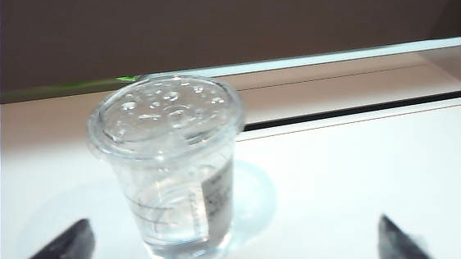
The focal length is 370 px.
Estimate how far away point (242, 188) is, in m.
0.348
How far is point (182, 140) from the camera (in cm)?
22.3
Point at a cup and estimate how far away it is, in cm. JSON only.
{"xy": [165, 131], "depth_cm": 23.1}
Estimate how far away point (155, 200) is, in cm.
23.2
